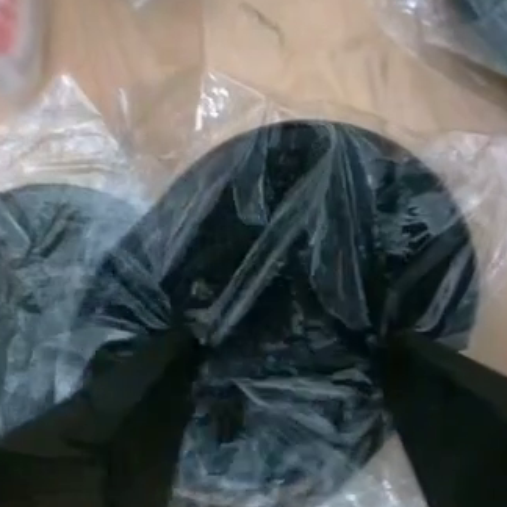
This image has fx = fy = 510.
How distant is the wrapped dark round packet at pixel 279,313 from the gripper fingertips? Reply in plain English.
Straight-line range from the fingertips to the wrapped dark round packet at pixel 279,313: 0.3 inches.

